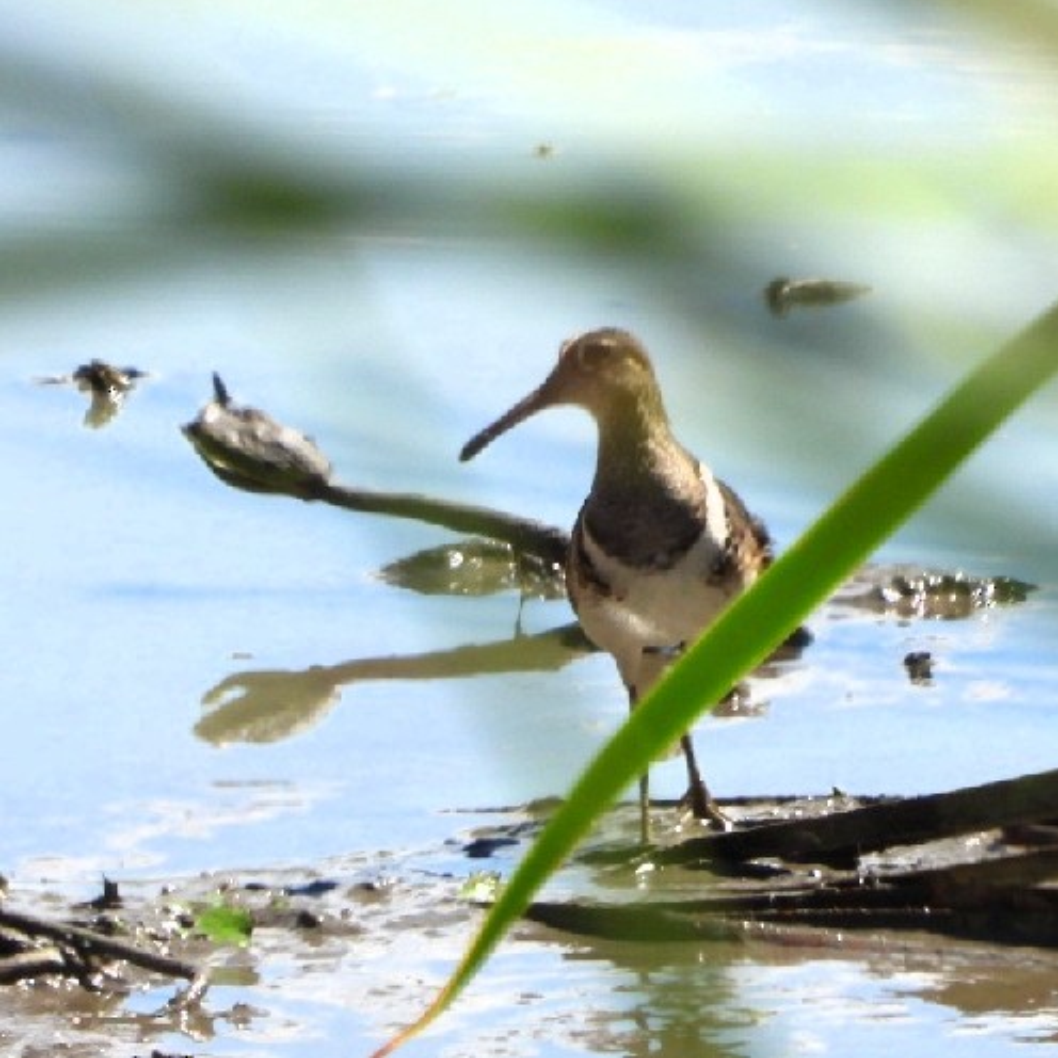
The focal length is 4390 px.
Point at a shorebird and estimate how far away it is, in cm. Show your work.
Pixel: (643, 525)
Endpoints: (596, 329), (719, 828)
Size in the image = √((719 − 596)² + (828 − 329)²) = 514 px
Physical size ≈ 21.0 cm
Depth = focal length × physical size ÷ size in the image = 4390 × 21.0 ÷ 514 = 179.4 cm
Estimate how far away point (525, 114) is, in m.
0.777
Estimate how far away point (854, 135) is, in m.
0.786
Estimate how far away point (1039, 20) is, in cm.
75.8
